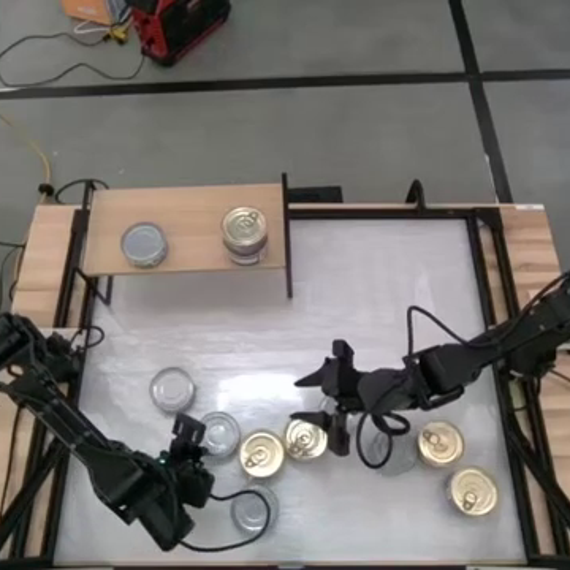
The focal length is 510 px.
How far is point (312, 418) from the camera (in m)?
0.809
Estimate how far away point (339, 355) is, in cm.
82.9
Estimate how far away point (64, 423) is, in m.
0.655
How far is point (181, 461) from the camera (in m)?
0.841
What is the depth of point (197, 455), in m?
0.865
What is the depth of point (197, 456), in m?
0.865
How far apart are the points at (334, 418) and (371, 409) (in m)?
0.060
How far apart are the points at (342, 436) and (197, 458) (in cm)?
26.8
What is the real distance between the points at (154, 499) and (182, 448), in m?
0.127
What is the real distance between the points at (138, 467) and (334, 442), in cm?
28.4
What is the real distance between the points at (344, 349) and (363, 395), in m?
0.092
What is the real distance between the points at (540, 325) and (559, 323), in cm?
2.3
